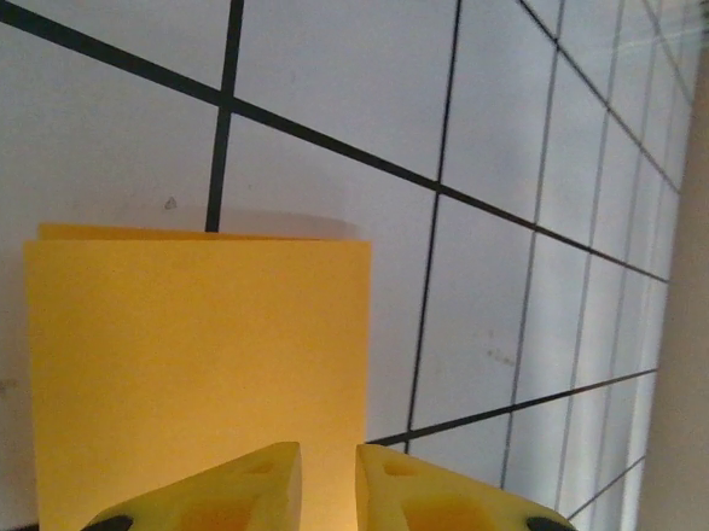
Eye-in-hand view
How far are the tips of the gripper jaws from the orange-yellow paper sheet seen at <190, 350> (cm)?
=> 4.4 centimetres
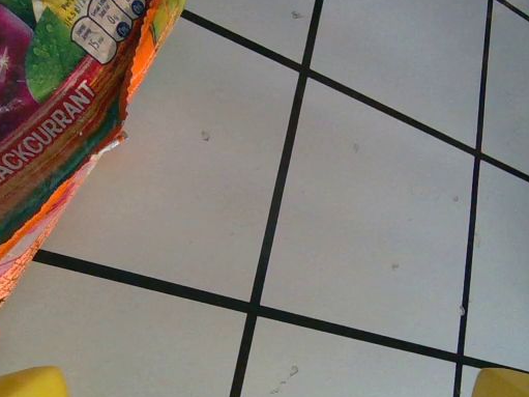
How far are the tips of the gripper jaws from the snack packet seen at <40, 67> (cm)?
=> 10.0 centimetres
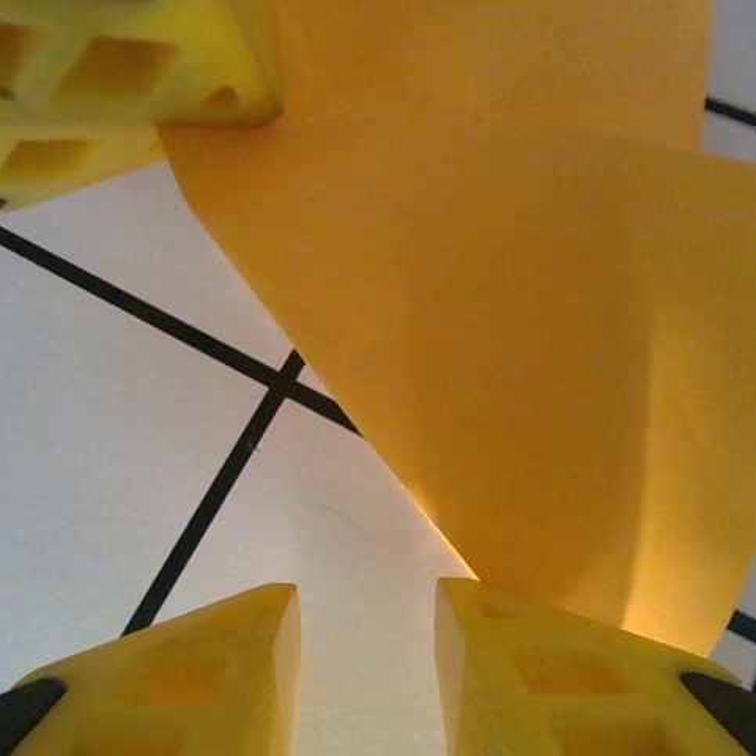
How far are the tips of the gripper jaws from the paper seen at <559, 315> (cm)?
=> 6.7 centimetres
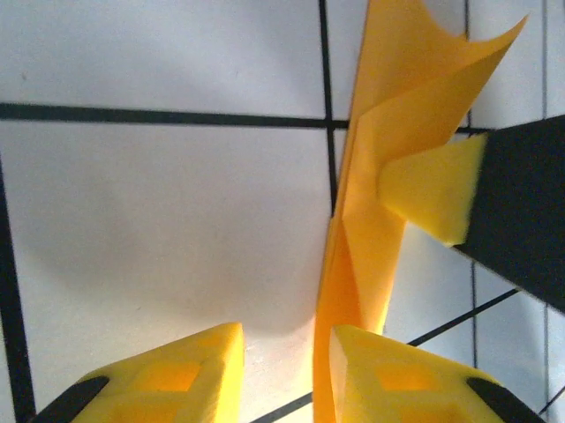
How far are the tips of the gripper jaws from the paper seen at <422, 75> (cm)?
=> 13.2 centimetres
